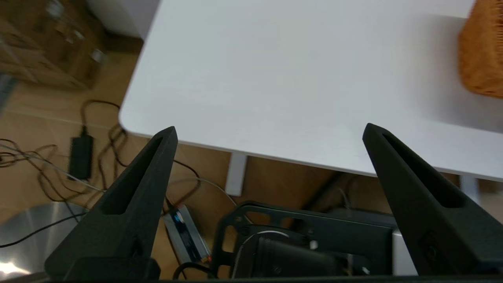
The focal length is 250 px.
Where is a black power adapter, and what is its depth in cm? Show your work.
Position in the image: (80, 155)
Edge pixels: (79, 178), (82, 127)
Span in pixels = sqrt((82 - 79)**2 + (178 - 127)**2) = 51 px
True span ~ 19.5 cm
Depth = focal length * true span / span in pixels = 250 * 19.5 / 51 = 95.6 cm
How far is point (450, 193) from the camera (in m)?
0.082
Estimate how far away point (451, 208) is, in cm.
8.0
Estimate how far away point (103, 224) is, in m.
0.070
